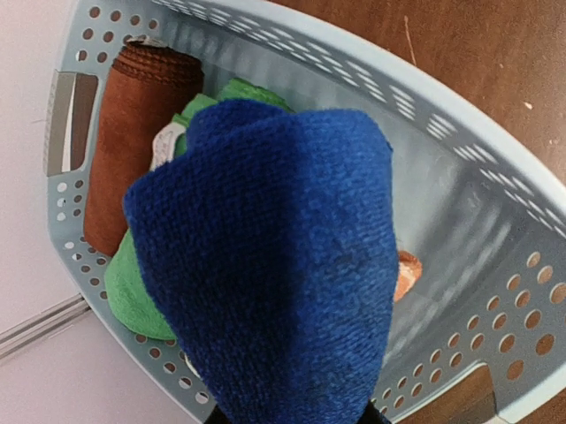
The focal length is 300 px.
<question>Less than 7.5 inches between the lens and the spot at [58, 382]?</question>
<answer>No.</answer>
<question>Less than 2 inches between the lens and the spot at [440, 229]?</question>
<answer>No.</answer>
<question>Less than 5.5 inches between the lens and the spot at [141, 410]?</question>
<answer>No.</answer>
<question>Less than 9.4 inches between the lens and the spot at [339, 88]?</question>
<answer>Yes.</answer>
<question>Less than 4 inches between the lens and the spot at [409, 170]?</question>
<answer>No.</answer>
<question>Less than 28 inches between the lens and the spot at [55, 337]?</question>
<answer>Yes.</answer>
